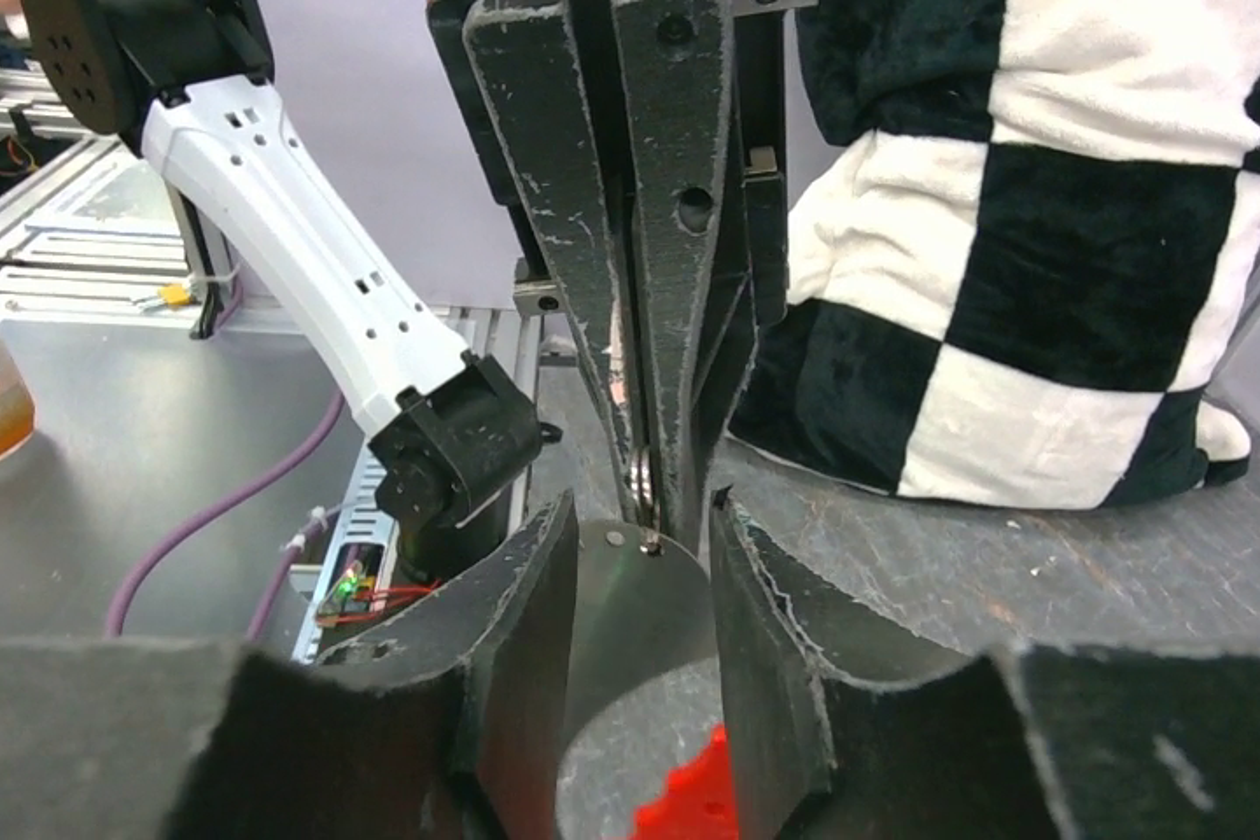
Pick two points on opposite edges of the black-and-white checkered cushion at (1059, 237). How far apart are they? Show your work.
Real span ≈ 29.8 cm
Opposite edges: (804, 195), (1249, 269)
Span in the image = √((1249 − 804)² + (269 − 195)²) = 451 px
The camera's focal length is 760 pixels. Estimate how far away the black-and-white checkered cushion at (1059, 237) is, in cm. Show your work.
Distance from the camera = focal length × real span ÷ span in the image = 760 × 29.8 ÷ 451 = 50.2 cm
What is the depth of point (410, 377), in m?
0.40
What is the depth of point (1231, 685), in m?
0.03
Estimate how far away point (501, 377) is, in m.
0.44
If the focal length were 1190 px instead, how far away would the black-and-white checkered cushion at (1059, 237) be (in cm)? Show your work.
Distance from the camera = focal length × real span ÷ span in the image = 1190 × 29.8 ÷ 451 = 78.6 cm
